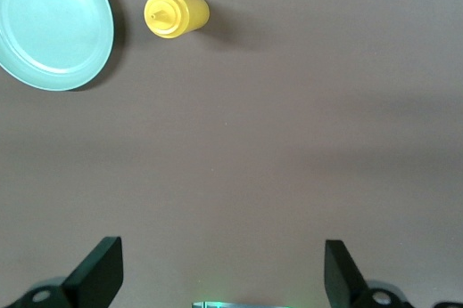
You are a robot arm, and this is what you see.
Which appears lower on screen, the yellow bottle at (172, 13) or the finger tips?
The finger tips.
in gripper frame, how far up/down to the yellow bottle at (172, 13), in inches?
5.8 inches up.
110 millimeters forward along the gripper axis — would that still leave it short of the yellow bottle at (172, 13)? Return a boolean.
True
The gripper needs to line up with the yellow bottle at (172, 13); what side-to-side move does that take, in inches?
2.6 inches left.
